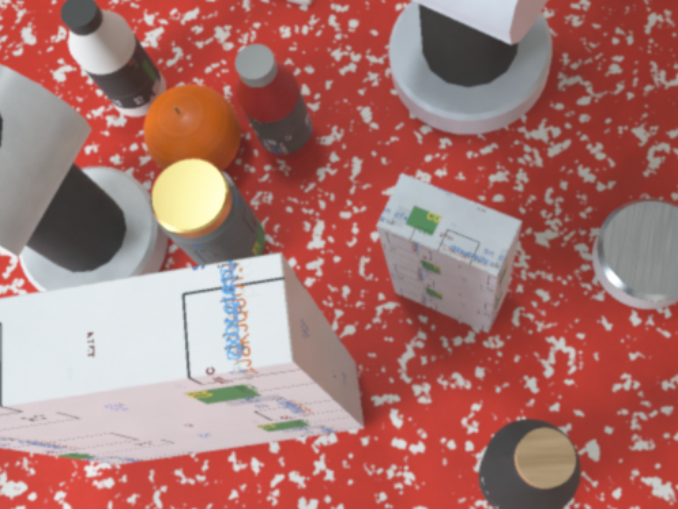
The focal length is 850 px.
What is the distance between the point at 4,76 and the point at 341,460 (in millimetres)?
375

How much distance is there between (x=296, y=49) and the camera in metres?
0.79

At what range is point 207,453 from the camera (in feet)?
2.27

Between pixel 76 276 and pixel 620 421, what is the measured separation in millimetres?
457

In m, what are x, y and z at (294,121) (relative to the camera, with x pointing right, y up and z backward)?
(-0.037, 0.110, -0.703)

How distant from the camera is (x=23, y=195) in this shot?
0.56 meters

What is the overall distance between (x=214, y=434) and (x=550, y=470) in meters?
0.26

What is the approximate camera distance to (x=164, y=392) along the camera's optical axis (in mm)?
423

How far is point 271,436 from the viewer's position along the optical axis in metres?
0.65

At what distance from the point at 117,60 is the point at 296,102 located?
156mm

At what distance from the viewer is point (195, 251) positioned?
659 mm

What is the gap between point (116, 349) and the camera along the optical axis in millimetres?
404

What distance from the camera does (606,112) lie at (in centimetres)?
73.4

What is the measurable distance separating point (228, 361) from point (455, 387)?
0.33m

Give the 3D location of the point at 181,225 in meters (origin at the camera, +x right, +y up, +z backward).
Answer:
(-0.115, 0.021, -0.624)

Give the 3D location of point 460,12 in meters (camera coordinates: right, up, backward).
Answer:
(0.085, 0.168, -0.588)

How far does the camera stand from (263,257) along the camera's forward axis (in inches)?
16.06

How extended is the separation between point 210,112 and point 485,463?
36.5 cm

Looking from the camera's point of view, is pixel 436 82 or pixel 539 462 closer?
pixel 539 462
